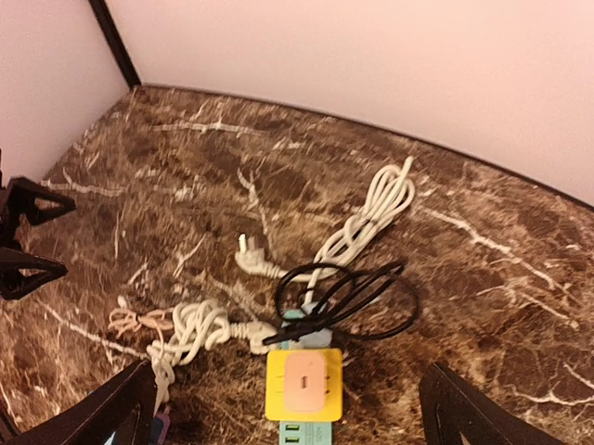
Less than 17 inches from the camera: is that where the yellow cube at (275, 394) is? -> Yep
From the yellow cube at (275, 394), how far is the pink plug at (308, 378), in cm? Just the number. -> 4.0
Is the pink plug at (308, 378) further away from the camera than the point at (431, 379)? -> Yep
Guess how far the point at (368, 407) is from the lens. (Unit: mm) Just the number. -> 284
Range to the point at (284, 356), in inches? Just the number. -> 9.5
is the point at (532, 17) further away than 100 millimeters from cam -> Yep
